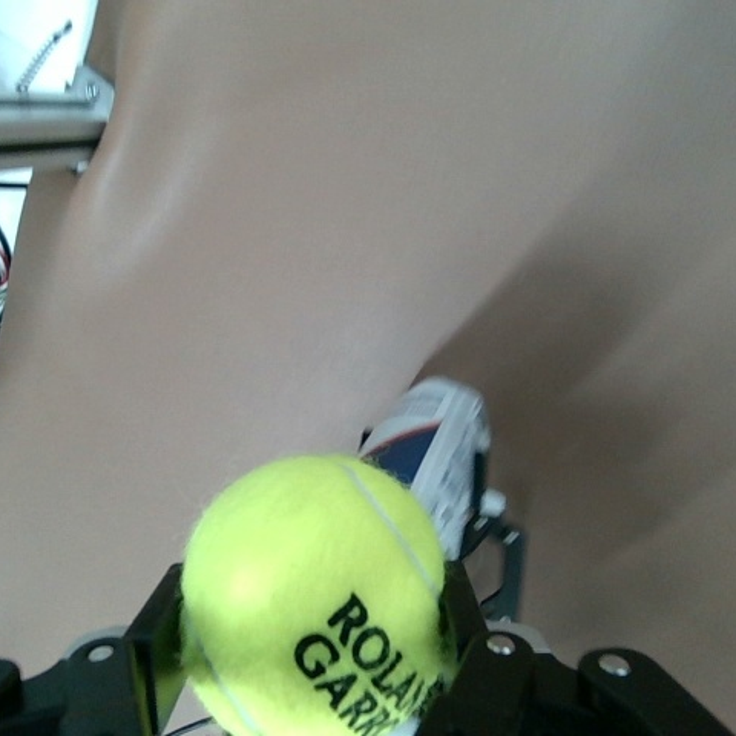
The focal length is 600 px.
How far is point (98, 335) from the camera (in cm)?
52.4
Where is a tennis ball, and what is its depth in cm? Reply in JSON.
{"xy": [313, 571], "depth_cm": 12.1}
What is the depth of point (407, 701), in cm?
12.8
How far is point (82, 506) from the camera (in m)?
0.623
